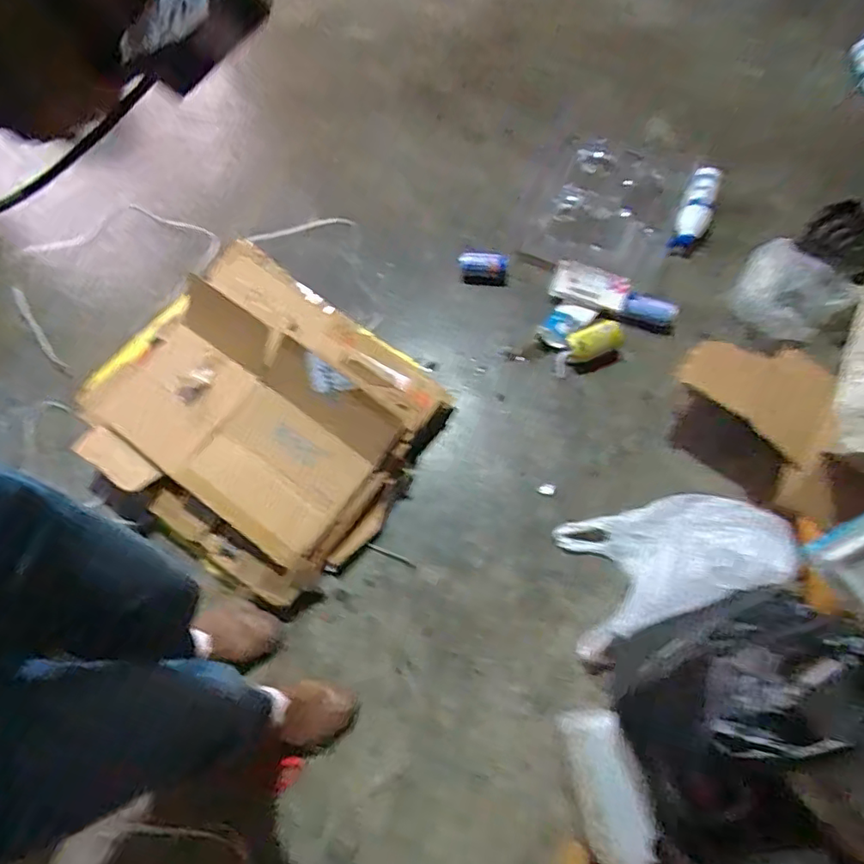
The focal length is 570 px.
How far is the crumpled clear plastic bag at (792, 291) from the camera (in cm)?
115.4
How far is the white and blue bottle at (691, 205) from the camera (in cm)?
128.3
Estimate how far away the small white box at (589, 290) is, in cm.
125.9
